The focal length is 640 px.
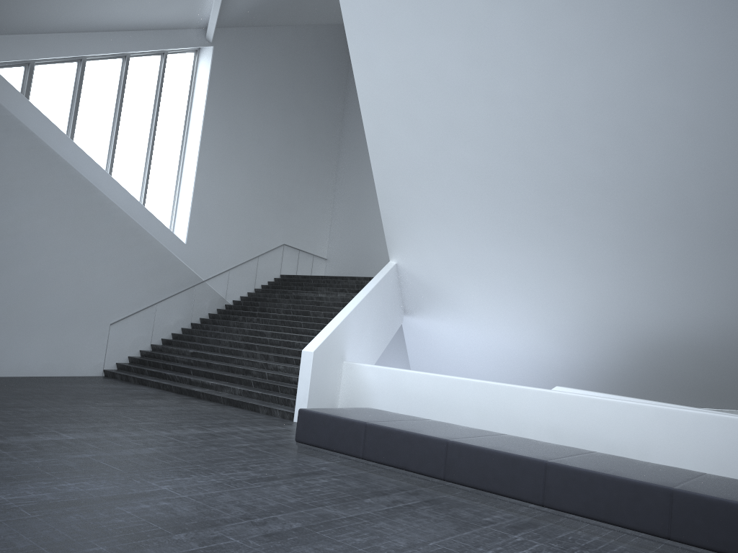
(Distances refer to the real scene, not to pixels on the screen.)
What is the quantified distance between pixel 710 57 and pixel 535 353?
879cm

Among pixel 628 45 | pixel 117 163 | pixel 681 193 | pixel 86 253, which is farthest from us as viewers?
pixel 117 163

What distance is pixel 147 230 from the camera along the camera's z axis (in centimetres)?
1663

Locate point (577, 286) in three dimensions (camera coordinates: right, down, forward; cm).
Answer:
(421, 20, 1290)

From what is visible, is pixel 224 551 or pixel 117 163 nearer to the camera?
pixel 224 551

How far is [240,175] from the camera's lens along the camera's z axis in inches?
796

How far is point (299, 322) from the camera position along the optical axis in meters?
16.7

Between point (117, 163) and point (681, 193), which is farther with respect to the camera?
point (117, 163)

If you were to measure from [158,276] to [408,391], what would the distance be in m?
8.48

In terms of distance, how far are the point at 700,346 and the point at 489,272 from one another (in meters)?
4.56

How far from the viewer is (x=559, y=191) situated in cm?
1147

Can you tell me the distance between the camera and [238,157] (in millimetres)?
20077

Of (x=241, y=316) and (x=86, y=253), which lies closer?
(x=86, y=253)

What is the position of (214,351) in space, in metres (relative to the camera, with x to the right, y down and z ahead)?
(-3.85, 1.86, 15.91)

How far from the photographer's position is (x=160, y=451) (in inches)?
293

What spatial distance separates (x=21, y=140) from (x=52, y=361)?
480 centimetres

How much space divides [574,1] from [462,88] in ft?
9.05

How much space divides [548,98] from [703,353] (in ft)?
18.6

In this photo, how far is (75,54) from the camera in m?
14.3

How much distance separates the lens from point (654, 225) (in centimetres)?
1060

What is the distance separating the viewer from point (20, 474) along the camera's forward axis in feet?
19.0

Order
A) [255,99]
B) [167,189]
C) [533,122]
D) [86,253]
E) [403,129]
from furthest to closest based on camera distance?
[255,99]
[167,189]
[86,253]
[403,129]
[533,122]

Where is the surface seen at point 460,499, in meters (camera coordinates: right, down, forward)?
(0.97, 2.35, 6.74)
